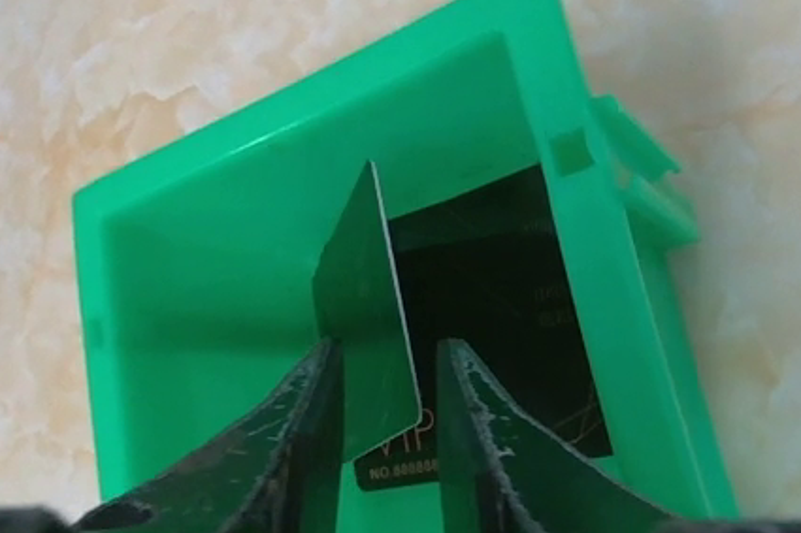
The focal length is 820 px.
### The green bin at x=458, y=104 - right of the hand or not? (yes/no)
yes

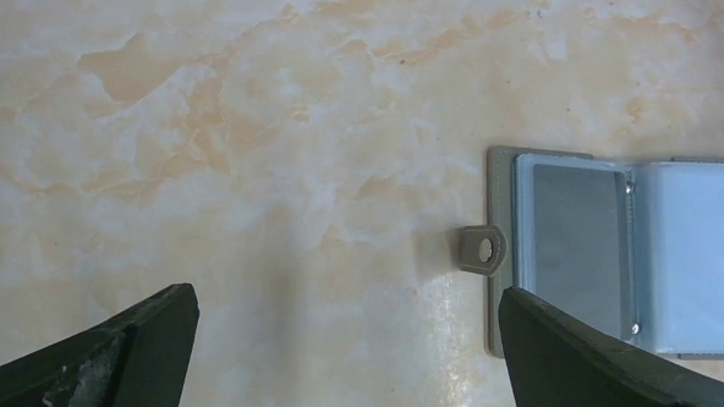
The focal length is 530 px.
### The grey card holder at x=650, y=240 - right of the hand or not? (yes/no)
yes

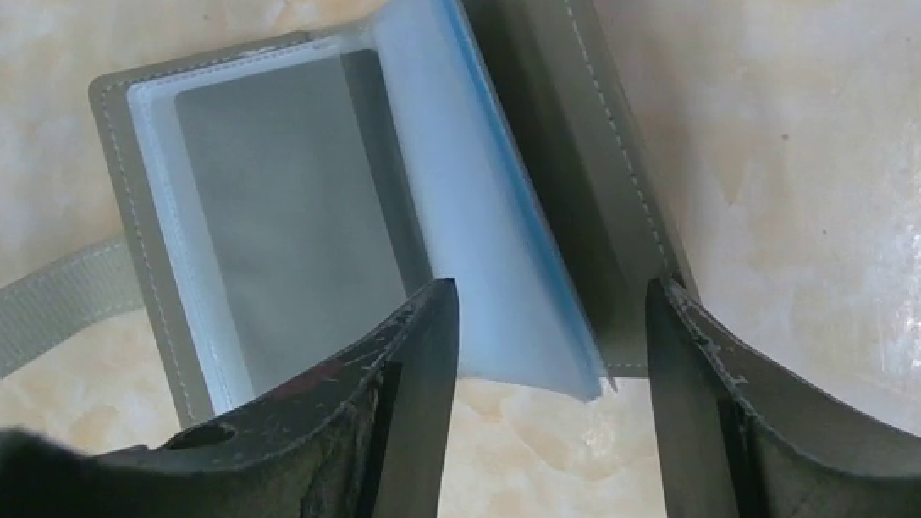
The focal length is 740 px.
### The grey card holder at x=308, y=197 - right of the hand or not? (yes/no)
no

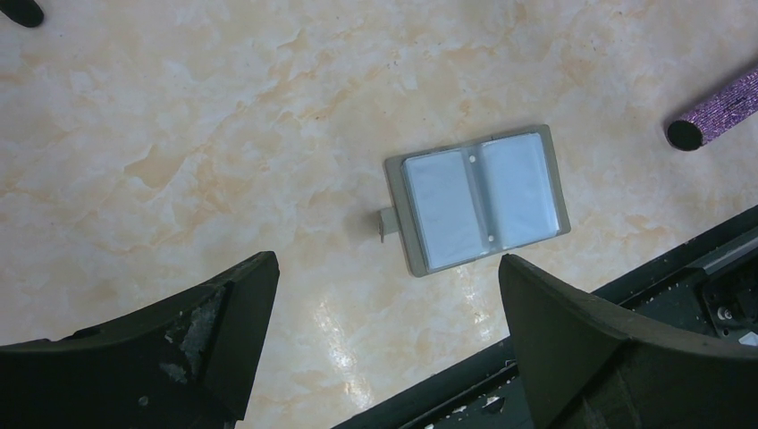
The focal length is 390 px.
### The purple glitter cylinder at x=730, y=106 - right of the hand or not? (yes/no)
yes

